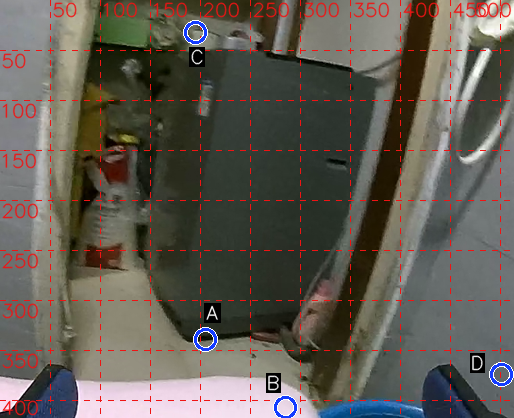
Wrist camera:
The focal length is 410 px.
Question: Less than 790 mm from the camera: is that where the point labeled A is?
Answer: No.

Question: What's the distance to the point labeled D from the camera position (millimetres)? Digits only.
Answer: 695

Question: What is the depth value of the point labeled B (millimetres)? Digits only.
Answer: 313

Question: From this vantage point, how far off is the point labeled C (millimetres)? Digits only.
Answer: 1745

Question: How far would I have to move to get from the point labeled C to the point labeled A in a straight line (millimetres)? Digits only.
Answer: 1329

